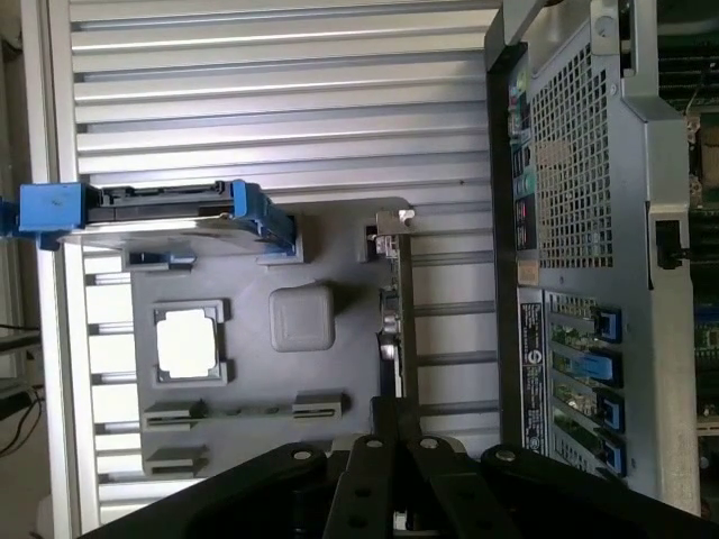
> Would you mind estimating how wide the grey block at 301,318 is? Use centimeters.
Maybe 2.9 centimeters.
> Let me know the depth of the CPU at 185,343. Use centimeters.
The camera is 32.5 centimeters from the CPU at 185,343.
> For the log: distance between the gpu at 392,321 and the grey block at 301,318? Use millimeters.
83 millimeters or so.
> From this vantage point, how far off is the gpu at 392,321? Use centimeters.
Estimated at 26.9 centimeters.
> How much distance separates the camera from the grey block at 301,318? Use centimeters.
About 20.2 centimeters.
